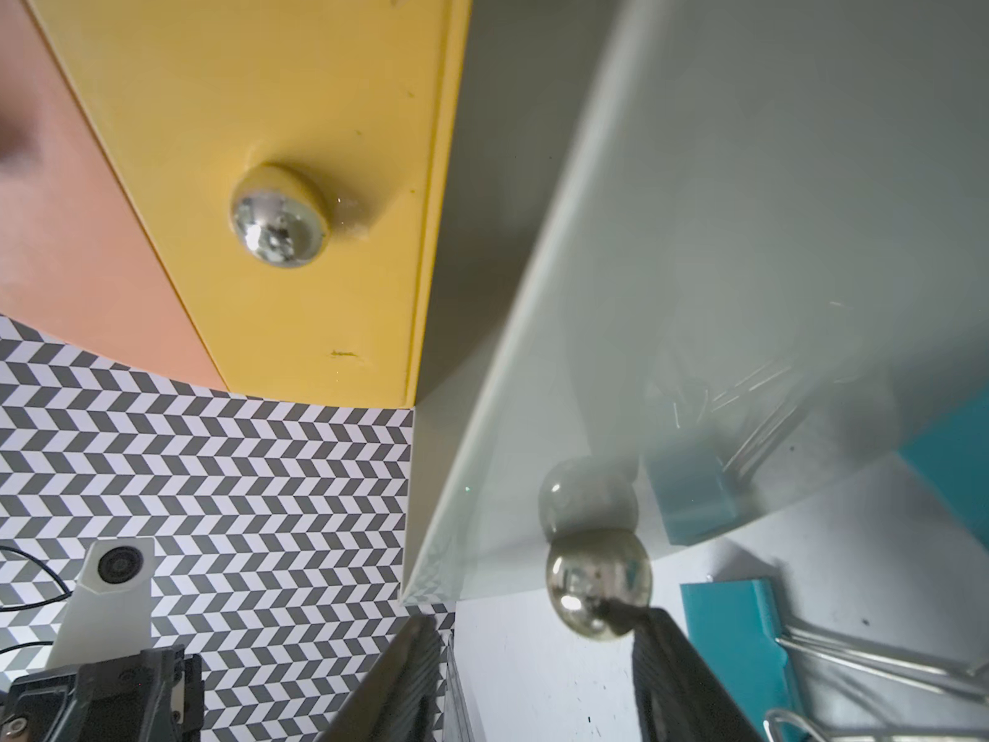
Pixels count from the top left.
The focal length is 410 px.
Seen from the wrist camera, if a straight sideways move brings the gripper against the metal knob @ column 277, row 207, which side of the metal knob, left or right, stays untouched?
Left
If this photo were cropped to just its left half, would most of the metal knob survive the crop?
Yes
